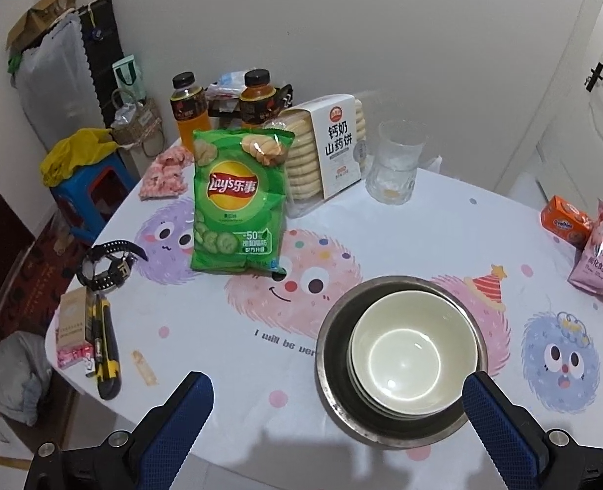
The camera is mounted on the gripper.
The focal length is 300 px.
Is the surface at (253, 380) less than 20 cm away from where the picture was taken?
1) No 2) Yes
1
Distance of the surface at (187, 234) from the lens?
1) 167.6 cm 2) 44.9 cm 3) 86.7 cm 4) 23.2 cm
2
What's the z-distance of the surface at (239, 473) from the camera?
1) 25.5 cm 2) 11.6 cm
1
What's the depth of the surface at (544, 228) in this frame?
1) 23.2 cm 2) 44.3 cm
2
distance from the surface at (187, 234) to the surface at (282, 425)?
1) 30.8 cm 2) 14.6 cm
1
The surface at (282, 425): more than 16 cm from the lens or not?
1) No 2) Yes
2
